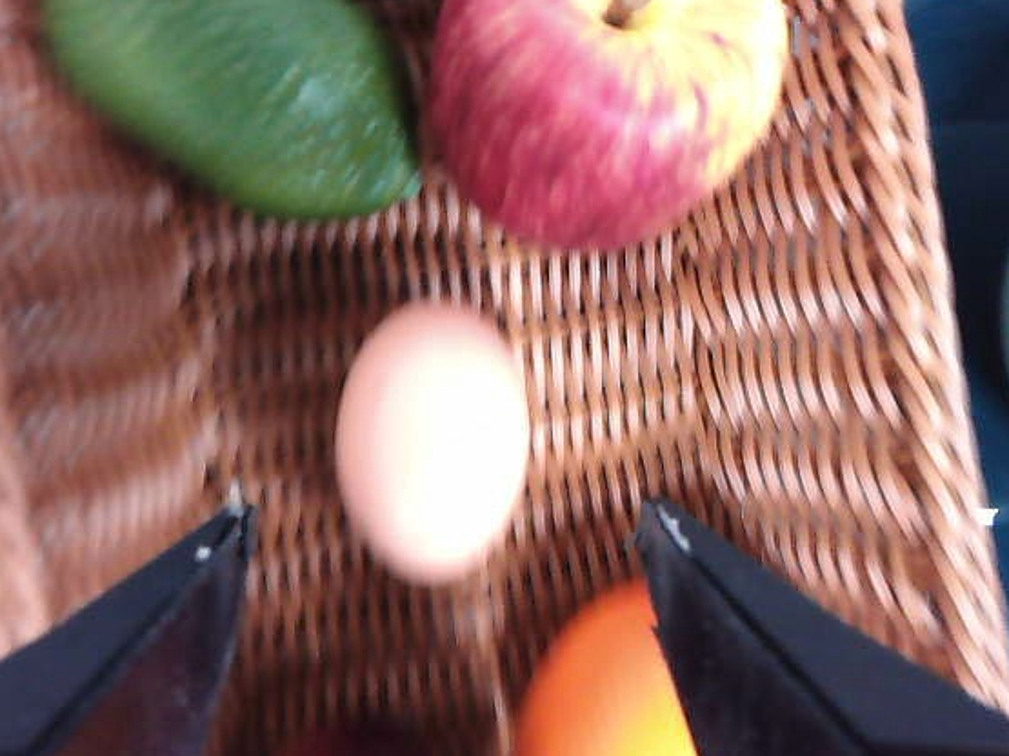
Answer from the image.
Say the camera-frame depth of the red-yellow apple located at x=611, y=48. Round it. I'd estimate 6 inches.
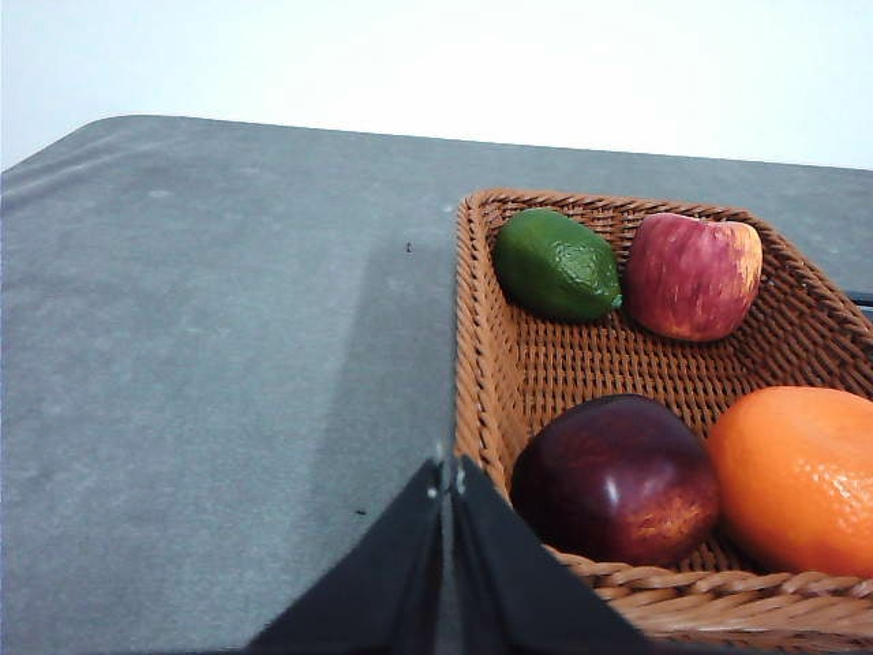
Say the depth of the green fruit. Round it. I'd estimate 14 inches.
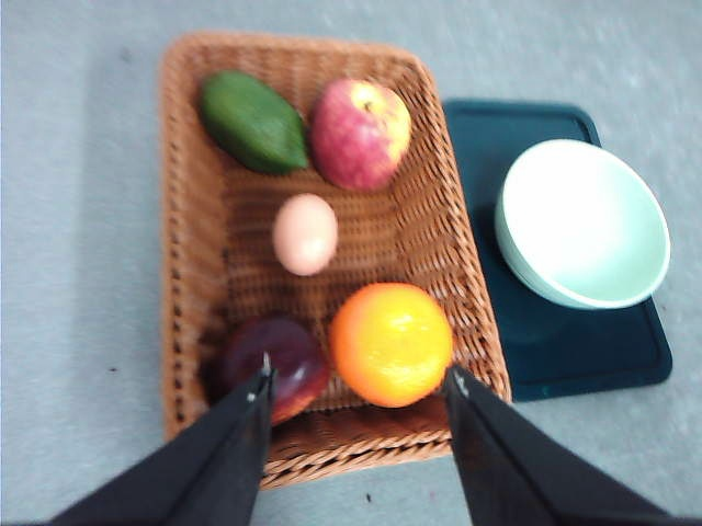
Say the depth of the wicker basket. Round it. I'd estimate 15 inches.
